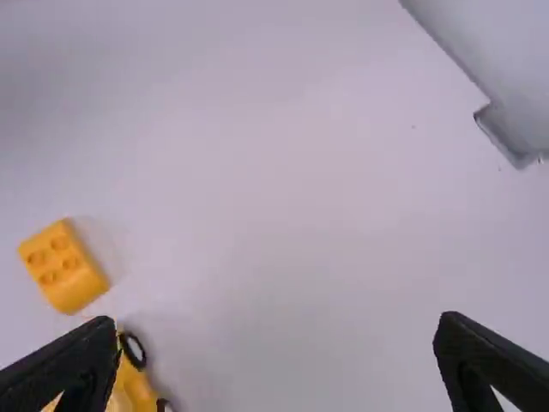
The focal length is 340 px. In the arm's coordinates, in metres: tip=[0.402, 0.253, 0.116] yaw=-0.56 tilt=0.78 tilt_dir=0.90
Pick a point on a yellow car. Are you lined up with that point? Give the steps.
Yellow car: pixel (134, 395)
Where the gripper would land if lowered straight down: (256, 327)
Gap right in the picture ≈ -0.073 m
Gap up in the picture ≈ -0.038 m
Picture right, in the arm's axes = (cos(yaw), sin(yaw)) = (cos(-0.56), sin(-0.56)) = (0.847, -0.531)
Picture up, in the arm's axes = (-sin(yaw), cos(yaw)) = (0.531, 0.847)
Move = gap right · picture right + gap up · picture up = -0.073 · (0.847, -0.531) + (-0.038) · (0.531, 0.847) = (-0.082, 0.007) m
New position = tip + move = (0.402, 0.253) + (-0.082, 0.007) = (0.320, 0.260) m
Length of the move = √((-0.082)² + 0.007²) = 0.082 m
Lined up (within 0.02 m)? 0.082 ≥ 0.02, so no
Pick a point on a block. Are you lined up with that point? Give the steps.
Block: pixel (71, 281)
Where the gripper would land if lowered straight down: (256, 327)
Gap right in the picture ≈ -0.122 m
Gap up in the picture ≈ 0.030 m
Picture right, in the arm's axes = (cos(yaw), sin(yaw)) = (cos(-0.56), sin(-0.56)) = (0.847, -0.531)
Picture up, in the arm's axes = (-sin(yaw), cos(yaw)) = (0.531, 0.847)
Move = gap right · picture right + gap up · picture up = -0.122 · (0.847, -0.531) + 0.030 · (0.531, 0.847) = (-0.087, 0.090) m
New position = tip + move = (0.402, 0.253) + (-0.087, 0.090) = (0.315, 0.343) m
Length of the move = √((-0.087)² + 0.090²) = 0.125 m
Lined up (within 0.02 m)? 0.125 ≥ 0.02, so no
